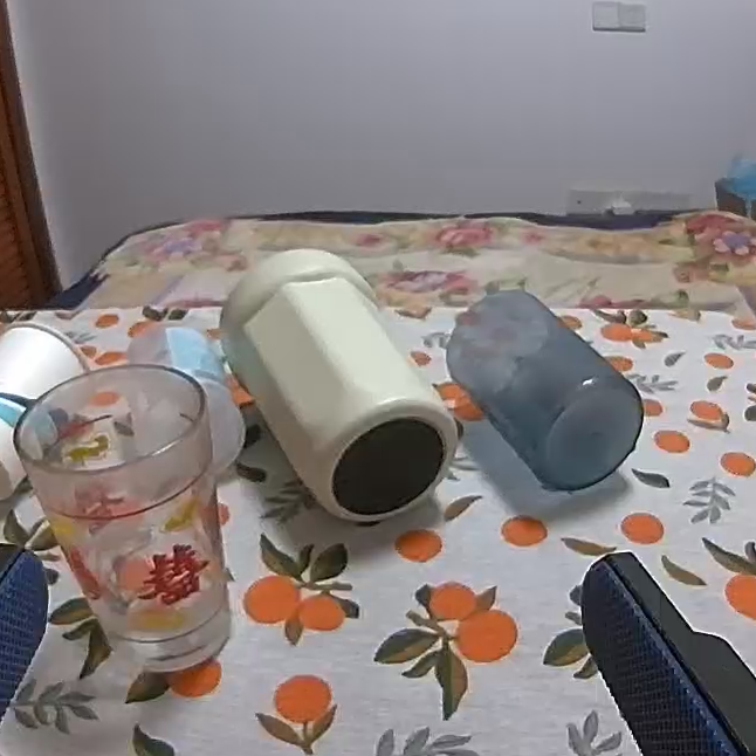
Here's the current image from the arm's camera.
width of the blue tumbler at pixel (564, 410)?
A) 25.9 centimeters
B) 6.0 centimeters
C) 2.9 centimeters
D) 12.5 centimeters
B) 6.0 centimeters
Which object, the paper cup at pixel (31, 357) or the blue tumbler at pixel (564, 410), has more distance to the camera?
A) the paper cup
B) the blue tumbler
A) the paper cup
